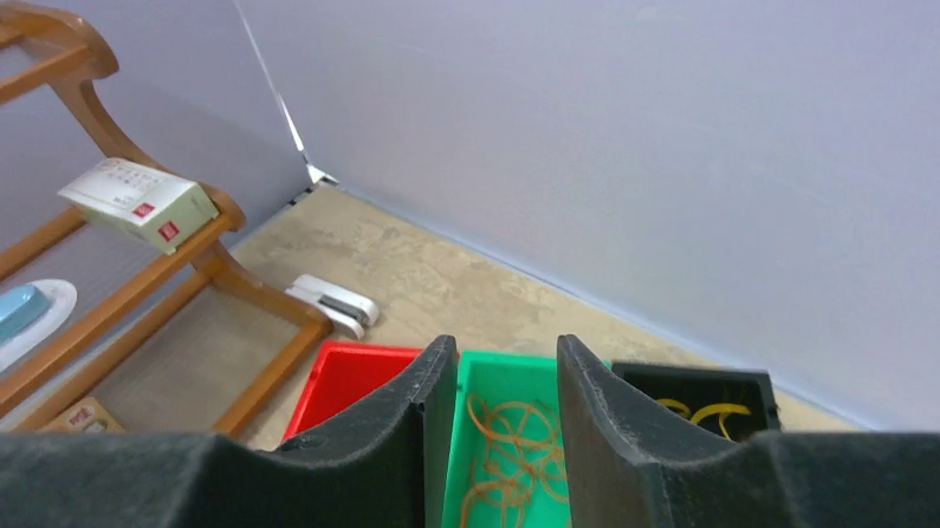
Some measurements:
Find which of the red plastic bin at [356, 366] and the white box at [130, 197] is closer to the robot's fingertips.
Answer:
The red plastic bin
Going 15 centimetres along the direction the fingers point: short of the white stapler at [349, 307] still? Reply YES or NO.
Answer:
YES
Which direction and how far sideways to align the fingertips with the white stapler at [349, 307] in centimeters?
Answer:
16.5 centimetres to the left
